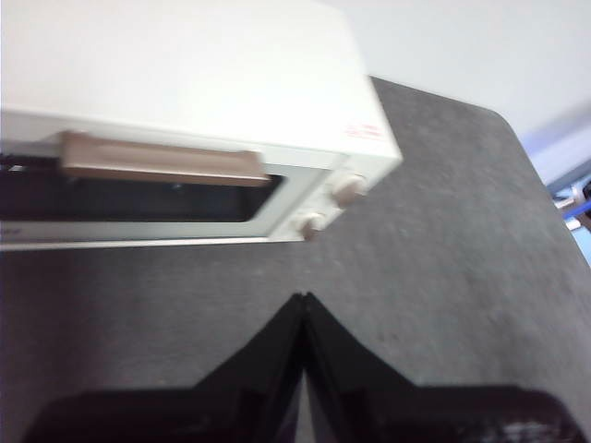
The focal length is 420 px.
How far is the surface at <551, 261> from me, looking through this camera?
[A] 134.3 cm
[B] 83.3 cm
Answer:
[B]
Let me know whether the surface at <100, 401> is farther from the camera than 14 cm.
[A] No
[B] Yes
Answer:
[A]
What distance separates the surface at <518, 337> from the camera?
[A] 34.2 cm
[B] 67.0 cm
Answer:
[B]
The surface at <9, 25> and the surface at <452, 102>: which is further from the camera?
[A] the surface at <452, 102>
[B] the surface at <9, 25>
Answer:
[A]
